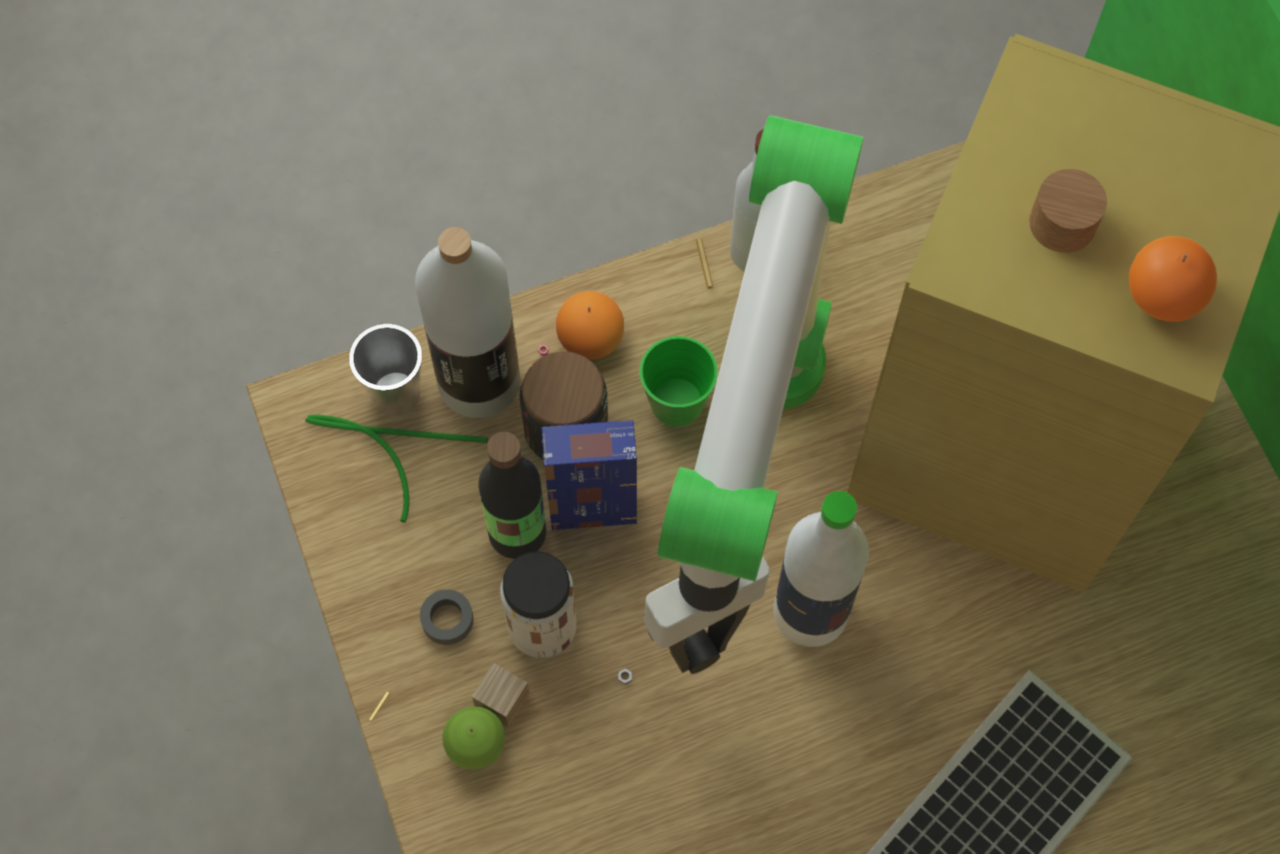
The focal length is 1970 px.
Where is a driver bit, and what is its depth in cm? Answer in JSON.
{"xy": [704, 263], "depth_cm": 214.0}
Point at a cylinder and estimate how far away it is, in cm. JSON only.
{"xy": [700, 652], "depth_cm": 181.4}
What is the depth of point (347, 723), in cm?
273.9
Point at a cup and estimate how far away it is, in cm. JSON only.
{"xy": [388, 367], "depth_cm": 208.0}
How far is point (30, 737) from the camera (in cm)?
273.0
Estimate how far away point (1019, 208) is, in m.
1.62
